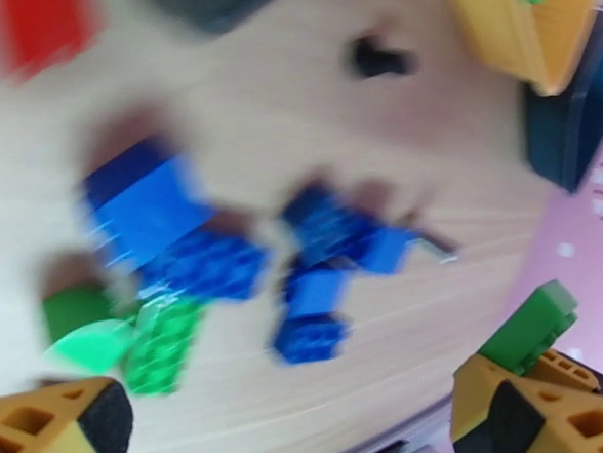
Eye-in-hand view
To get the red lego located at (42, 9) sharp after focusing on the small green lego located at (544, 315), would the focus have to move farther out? no
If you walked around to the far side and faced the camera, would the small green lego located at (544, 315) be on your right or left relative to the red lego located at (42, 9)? left
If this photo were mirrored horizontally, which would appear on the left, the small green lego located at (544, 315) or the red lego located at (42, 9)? the small green lego
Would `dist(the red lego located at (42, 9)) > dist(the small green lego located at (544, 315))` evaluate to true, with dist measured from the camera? no
